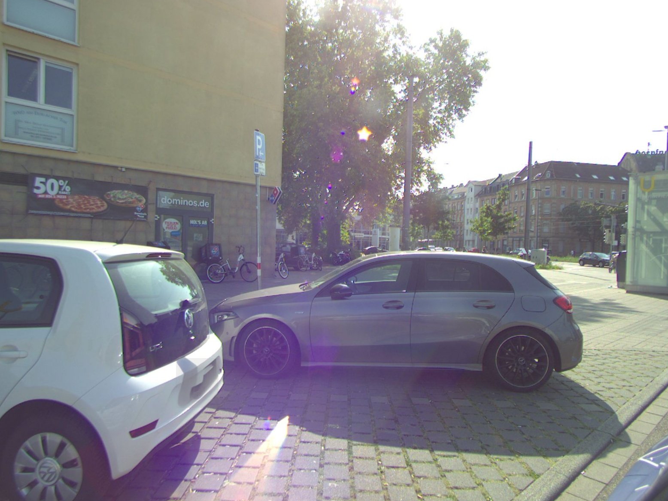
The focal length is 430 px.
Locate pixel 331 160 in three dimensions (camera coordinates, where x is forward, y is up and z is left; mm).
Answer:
(24720, 5009, 199)

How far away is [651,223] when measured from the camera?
51.5 feet

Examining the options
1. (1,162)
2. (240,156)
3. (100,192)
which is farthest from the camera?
(240,156)

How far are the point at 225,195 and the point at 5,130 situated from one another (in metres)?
6.12

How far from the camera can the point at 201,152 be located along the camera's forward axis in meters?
13.4

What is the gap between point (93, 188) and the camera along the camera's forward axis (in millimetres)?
11320

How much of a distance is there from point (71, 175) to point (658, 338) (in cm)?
1330

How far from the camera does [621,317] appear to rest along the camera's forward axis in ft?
32.4

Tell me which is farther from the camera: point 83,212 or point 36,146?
point 83,212

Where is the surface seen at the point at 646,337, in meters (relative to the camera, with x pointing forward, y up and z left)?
(7.52, -1.41, -5.27)

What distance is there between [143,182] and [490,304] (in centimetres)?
1083

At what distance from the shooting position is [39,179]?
34.2ft

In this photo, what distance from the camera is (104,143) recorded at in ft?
37.4

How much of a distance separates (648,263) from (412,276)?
15.0 meters

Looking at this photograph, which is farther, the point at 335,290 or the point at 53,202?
the point at 53,202

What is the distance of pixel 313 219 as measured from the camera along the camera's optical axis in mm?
50529

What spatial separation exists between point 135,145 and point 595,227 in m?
87.0

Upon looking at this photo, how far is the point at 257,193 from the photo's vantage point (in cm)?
1510

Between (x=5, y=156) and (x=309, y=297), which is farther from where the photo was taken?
(x=5, y=156)

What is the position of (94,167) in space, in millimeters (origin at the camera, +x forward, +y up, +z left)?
(11320, 2185, 6578)

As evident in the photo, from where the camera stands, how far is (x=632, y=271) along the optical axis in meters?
16.1

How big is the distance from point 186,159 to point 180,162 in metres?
0.22

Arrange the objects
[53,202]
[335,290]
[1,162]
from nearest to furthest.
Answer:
[335,290] < [1,162] < [53,202]
